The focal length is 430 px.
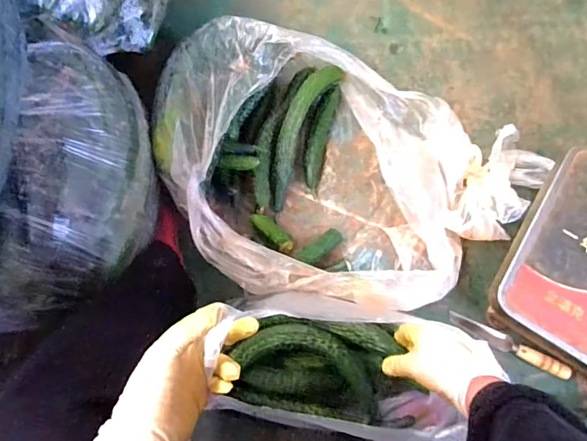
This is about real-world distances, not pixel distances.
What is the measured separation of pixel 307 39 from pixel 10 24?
1.399 feet

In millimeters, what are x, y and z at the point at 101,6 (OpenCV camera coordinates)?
(-281, -311, 609)

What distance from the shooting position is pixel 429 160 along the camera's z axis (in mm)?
759

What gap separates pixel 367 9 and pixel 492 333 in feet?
2.33

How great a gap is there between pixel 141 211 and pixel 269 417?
0.35 meters

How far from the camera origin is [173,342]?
35.8cm

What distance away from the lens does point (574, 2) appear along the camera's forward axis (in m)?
1.00

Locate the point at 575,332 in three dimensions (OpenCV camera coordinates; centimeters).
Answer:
(43.0, 17.0, 68.6)

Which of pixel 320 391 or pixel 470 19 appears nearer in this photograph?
pixel 320 391

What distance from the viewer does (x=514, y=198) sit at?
2.447 feet

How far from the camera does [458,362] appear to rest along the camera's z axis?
1.699 ft

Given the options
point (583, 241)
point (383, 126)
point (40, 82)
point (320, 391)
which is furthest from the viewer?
point (383, 126)

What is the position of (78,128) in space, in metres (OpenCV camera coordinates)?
(-0.265, -0.113, 0.516)

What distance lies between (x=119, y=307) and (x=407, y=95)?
1.951ft

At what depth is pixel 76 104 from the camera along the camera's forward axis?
20.47 inches

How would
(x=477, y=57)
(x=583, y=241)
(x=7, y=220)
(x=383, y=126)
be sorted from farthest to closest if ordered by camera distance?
(x=477, y=57) → (x=383, y=126) → (x=583, y=241) → (x=7, y=220)

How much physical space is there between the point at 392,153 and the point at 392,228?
5.39 inches

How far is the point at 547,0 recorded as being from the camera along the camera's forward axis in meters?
1.00

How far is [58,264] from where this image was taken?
0.51 metres

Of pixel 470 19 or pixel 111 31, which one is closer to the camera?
pixel 111 31

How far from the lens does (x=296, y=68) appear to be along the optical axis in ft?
2.78

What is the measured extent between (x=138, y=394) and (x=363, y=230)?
53.7cm
